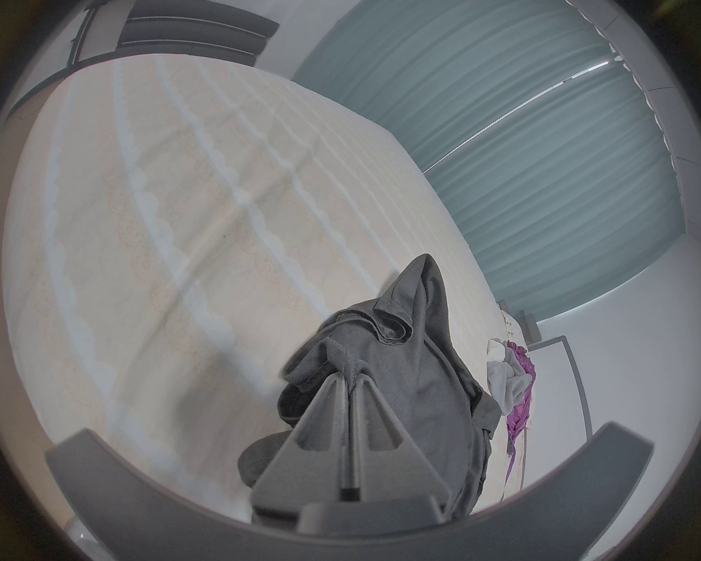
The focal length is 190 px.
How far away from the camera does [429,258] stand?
22.7 cm

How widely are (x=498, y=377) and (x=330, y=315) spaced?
21.78 inches

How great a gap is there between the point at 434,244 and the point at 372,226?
0.28 m

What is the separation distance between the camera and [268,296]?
0.14 metres

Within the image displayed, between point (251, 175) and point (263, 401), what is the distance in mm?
197

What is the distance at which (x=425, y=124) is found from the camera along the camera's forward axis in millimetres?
1116

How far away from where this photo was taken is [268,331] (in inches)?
4.91

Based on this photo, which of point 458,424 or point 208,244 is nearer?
point 208,244

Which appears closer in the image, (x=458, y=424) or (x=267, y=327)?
(x=267, y=327)

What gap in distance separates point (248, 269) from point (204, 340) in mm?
59

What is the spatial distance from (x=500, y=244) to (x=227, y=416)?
69.90 inches

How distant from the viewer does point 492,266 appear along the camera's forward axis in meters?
1.36

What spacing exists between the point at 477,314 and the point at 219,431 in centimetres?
69.6

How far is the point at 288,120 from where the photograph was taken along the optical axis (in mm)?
255

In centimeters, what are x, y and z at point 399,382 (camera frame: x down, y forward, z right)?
(9.8, 16.6, 4.8)

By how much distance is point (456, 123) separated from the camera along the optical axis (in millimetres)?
1005

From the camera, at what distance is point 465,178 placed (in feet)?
3.87

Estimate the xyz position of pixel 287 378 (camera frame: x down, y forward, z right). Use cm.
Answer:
(6.4, 11.3, -4.1)

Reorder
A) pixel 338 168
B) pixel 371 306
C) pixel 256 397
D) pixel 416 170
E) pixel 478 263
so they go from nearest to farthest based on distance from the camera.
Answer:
pixel 256 397
pixel 371 306
pixel 338 168
pixel 416 170
pixel 478 263

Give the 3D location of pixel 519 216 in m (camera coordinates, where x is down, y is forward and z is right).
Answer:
(-0.483, 1.089, 1.283)

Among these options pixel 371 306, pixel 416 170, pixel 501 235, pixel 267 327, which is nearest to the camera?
pixel 267 327

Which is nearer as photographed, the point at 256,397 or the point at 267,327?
the point at 256,397

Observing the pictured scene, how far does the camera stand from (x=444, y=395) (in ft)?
0.76
